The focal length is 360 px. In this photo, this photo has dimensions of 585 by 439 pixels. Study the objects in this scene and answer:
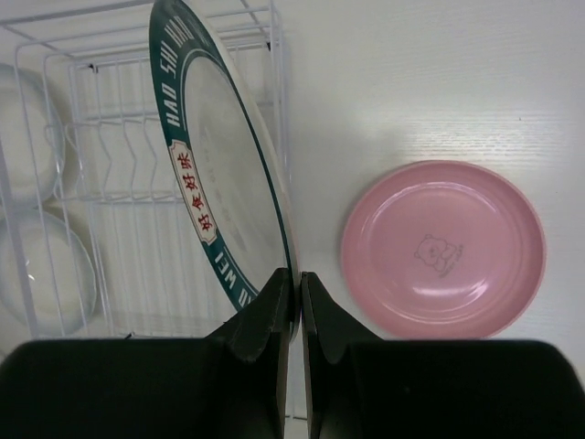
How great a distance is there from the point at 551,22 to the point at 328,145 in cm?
23.3

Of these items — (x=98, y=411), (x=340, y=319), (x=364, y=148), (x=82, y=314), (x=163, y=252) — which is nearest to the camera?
(x=98, y=411)

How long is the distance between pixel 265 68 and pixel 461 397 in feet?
1.360

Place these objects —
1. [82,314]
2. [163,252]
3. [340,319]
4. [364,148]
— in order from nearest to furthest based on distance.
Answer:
[340,319], [364,148], [163,252], [82,314]

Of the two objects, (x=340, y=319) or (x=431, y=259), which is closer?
(x=340, y=319)

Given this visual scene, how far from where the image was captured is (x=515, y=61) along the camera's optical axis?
13.32 inches

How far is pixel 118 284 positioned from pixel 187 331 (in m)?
0.119

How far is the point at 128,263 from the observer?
1.611 ft

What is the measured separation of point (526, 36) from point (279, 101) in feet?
0.813

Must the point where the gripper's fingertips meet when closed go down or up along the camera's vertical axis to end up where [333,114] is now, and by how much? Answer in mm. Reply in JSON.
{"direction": "up", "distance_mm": 140}

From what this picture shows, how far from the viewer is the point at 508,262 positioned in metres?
0.376

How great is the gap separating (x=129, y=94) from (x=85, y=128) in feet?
0.254

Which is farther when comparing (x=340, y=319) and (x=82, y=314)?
(x=82, y=314)

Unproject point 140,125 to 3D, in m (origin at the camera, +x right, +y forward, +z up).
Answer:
(-0.198, 0.446, 0.122)

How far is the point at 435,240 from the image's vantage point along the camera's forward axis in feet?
1.279

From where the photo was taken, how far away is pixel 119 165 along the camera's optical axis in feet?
1.523

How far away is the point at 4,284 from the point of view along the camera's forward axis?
0.531m

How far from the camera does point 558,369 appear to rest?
32 mm

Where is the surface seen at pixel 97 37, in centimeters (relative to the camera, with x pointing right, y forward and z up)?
(-24.8, 43.8, 22.9)

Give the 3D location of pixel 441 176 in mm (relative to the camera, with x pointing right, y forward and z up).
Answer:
(149, 373, 49)

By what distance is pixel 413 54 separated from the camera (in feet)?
1.171

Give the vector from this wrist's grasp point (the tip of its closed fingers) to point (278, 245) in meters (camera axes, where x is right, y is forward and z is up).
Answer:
(-0.007, 0.021, 0.011)

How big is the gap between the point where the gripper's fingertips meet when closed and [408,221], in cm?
27.3

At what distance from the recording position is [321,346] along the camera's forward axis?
0.237 ft

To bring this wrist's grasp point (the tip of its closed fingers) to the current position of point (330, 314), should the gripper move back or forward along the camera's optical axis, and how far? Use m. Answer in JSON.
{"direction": "back", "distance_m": 0.054}

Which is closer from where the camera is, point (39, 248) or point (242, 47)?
point (242, 47)

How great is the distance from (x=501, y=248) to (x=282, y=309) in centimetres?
34.7
